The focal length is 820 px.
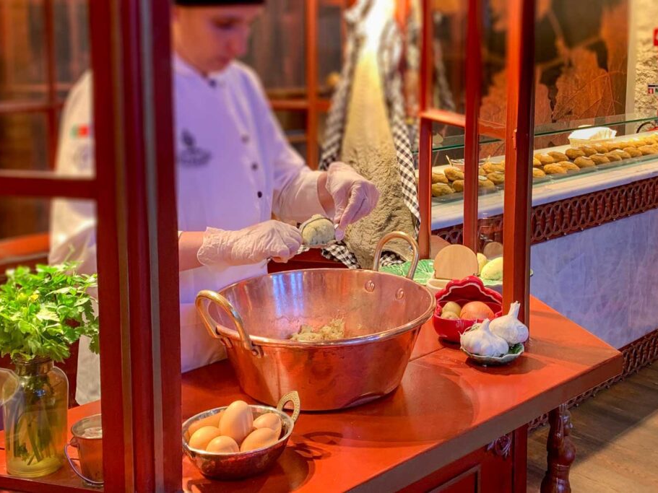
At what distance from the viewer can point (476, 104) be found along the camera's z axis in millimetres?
1787

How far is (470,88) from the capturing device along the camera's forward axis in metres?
1.69

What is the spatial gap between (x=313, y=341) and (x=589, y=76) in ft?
2.91

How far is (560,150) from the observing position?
2743 mm

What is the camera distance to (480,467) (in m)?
1.67

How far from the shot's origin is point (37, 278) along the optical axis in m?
1.20

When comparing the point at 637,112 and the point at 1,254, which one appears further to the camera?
the point at 637,112

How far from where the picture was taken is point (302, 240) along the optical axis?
1.45m

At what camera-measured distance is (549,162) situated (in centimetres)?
313

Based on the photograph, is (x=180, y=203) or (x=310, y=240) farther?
(x=310, y=240)

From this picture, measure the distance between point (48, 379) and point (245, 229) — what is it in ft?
1.26

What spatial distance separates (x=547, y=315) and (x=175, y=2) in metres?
1.33

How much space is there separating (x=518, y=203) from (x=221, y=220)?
2.53ft

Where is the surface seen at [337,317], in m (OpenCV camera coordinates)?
(0.02, 0.14, 1.64)

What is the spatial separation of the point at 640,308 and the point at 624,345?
19 cm

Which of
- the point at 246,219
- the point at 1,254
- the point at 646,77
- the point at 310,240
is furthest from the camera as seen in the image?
the point at 646,77

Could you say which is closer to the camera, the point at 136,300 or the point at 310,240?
the point at 136,300

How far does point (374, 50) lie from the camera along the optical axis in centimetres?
118

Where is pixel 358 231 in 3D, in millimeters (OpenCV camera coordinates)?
(60, -31, 1666)

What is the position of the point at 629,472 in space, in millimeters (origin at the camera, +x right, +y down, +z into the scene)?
(1049, 790, 2865)

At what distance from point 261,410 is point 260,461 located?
0.11 metres

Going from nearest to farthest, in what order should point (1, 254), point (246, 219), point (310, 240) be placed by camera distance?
point (1, 254) < point (246, 219) < point (310, 240)

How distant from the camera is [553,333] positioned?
1870mm
